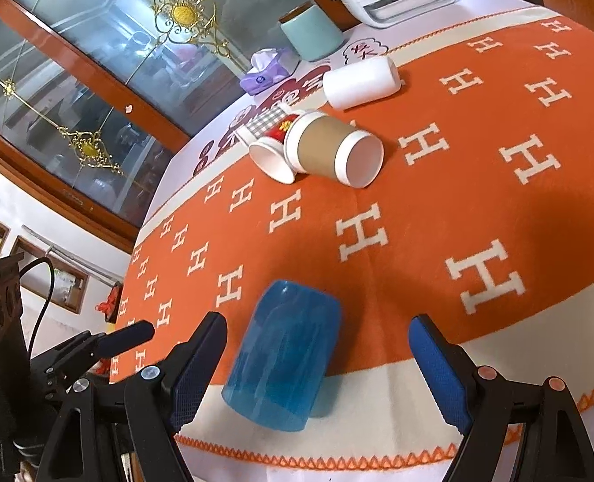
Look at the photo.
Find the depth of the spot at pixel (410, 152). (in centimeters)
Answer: 24.8 cm
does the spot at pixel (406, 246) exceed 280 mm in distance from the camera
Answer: No
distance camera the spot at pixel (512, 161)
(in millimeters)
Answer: 173 mm
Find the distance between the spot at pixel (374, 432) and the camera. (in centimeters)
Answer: 15.2 cm
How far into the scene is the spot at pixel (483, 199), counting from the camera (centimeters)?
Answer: 18.0 cm
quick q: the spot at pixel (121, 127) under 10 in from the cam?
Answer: No
